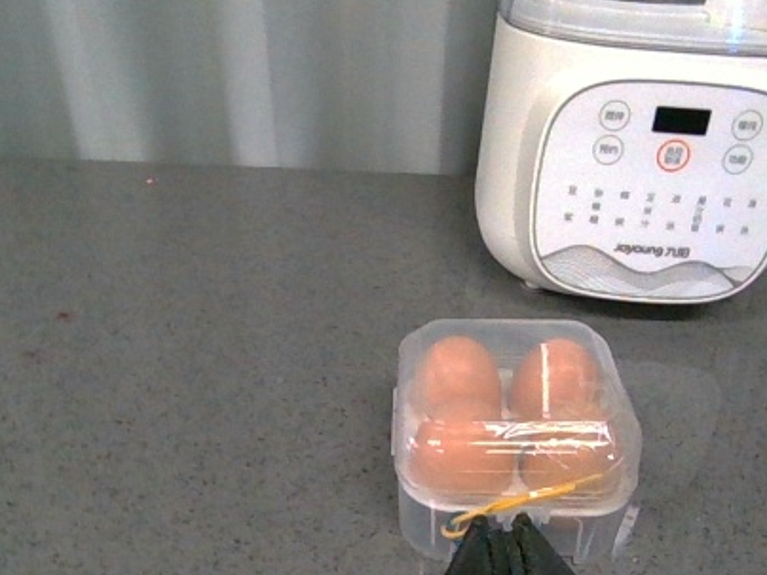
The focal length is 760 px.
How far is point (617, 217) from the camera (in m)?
0.448
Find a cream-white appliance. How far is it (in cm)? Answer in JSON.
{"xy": [663, 59], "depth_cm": 40.4}
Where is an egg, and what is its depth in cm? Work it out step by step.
Position in the image: (559, 378)
Endpoints: (513, 379), (600, 379)
Size in pixels = 600 − 513 = 87 px
Physical size ≈ 3.7 cm
Distance from the camera = focal length × physical size ÷ size in pixels = 760 × 3.7 ÷ 87 = 32.3 cm
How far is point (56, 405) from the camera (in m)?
0.397
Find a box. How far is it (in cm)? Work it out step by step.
Position in the image: (511, 410)
Endpoints: (394, 438), (640, 441)
Size in pixels = √((640 − 394)² + (441 − 438)²) = 246 px
Physical size ≈ 9.8 cm
Distance from the camera = focal length × physical size ÷ size in pixels = 760 × 9.8 ÷ 246 = 30.3 cm
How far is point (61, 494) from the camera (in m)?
0.341
